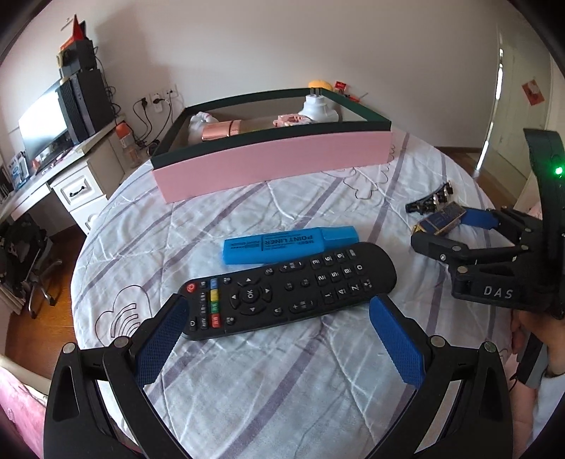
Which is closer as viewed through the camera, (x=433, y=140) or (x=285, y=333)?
(x=285, y=333)

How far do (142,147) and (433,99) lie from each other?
7.722ft

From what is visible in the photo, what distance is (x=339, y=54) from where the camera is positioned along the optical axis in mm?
1012

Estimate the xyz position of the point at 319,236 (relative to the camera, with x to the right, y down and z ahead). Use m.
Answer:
(0.031, 0.003, 0.158)

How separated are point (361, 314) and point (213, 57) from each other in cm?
136.4

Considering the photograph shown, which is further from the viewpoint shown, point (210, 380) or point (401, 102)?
point (401, 102)

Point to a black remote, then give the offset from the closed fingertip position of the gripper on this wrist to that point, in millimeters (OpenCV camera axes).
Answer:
(286, 289), offset (6, 0, 0)

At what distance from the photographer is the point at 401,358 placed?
0.067m

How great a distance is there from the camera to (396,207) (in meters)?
0.190

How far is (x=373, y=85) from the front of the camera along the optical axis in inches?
47.01

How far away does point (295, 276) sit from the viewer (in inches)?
5.41

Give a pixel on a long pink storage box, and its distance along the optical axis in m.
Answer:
[275, 165], 0.227 m

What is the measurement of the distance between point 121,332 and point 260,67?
1.371 m

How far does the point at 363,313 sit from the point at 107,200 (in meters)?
1.093

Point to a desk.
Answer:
(71, 184)

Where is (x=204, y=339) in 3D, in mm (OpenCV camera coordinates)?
(-45, 67, 119)

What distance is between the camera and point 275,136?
20.4cm

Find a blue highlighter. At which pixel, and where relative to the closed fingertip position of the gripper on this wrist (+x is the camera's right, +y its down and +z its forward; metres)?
[290, 243], offset (0.009, -0.027, 0.026)

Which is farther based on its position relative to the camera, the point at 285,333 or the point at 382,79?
the point at 382,79

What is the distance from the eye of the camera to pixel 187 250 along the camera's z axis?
0.572ft

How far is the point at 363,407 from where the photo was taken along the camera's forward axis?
82 millimetres
